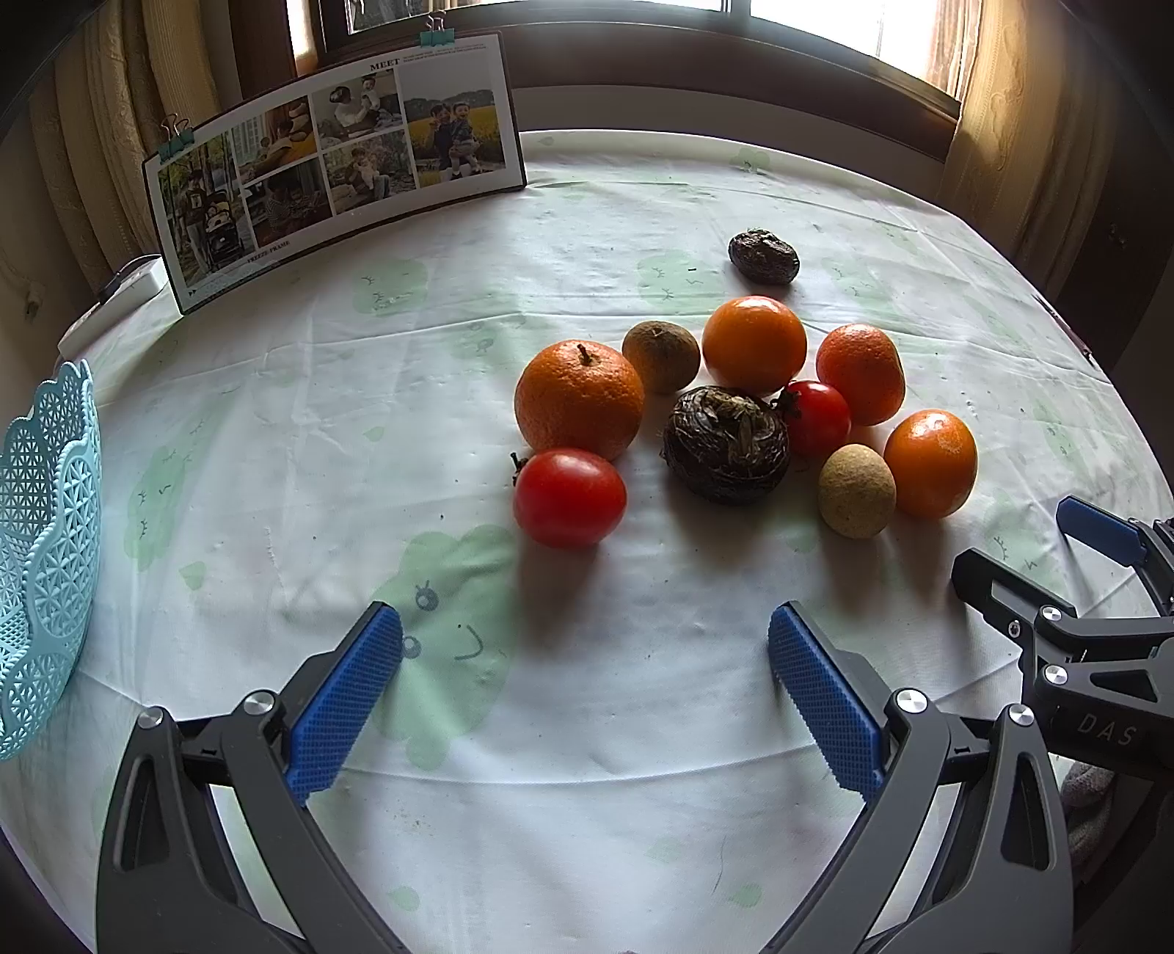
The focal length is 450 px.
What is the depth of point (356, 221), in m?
0.26
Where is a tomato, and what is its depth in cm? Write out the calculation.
Location: (569, 494)
Endpoints: (514, 498), (626, 498)
Size in pixels = 626 - 514 = 112 px
Physical size ≈ 2.8 cm
Depth = focal length × physical size / size in pixels = 450 × 2.8 / 112 = 11.2 cm
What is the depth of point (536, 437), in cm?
12.8
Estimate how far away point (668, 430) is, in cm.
13.3
